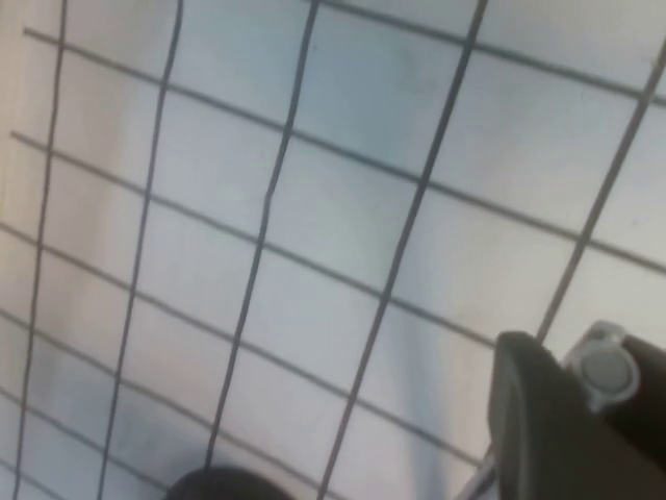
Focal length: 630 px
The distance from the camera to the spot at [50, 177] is 25.0 cm.
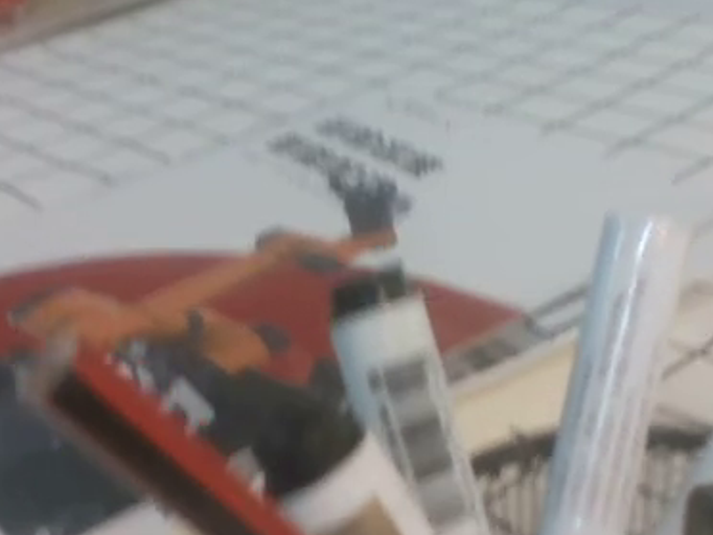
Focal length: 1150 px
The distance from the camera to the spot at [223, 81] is 74.9 cm.
